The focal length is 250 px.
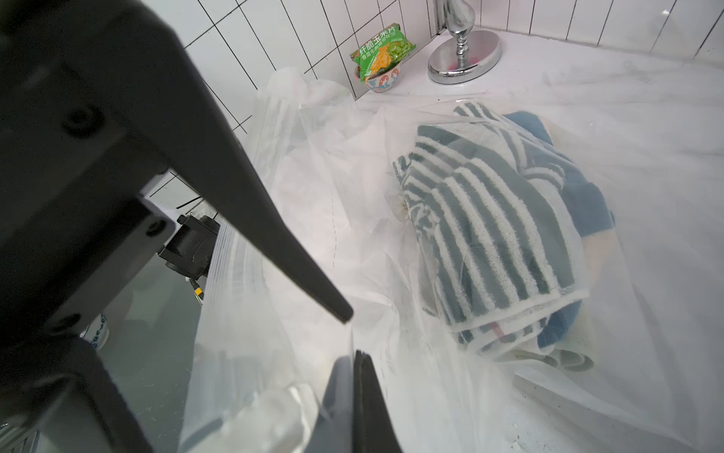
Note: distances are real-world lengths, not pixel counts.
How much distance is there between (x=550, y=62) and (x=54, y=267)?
2.295 feet

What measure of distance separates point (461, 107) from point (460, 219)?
192 millimetres

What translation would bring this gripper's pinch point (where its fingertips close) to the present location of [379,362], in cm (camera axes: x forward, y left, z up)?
(23.6, -3.5, -11.4)

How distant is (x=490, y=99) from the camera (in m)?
0.497

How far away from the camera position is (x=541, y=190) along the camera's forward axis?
227mm

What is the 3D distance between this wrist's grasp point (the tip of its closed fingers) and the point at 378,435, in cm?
3.6

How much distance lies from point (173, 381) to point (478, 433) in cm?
45.7

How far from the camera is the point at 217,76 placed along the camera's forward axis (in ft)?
1.809

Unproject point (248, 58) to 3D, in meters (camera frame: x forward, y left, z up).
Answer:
(0.559, 0.229, 0.346)

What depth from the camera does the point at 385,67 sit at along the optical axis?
0.576 m

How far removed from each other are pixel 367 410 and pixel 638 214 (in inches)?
16.31

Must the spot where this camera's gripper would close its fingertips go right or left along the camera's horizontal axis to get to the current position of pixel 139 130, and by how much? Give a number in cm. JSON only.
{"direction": "left", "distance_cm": 4.0}

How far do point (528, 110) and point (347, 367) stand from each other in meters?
0.532

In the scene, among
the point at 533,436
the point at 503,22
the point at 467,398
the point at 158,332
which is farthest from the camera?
the point at 503,22

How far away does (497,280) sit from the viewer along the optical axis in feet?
0.704

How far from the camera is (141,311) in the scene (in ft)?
1.781

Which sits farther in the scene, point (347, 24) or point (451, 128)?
point (347, 24)

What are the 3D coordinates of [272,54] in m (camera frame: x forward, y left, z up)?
(0.576, 0.183, 0.365)

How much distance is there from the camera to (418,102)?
1.867ft

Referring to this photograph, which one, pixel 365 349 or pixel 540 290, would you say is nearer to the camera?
pixel 540 290

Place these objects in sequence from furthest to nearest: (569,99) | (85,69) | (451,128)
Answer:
(569,99), (451,128), (85,69)

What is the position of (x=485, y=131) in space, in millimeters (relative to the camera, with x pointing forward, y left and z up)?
(295, -155, 104)

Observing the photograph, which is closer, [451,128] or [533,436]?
[533,436]

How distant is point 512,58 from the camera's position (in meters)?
0.538

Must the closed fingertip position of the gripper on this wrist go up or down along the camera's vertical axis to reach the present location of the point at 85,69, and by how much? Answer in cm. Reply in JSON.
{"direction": "up", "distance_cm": 7.4}

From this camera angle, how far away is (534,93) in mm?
463

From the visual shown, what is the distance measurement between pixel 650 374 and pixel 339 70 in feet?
2.431
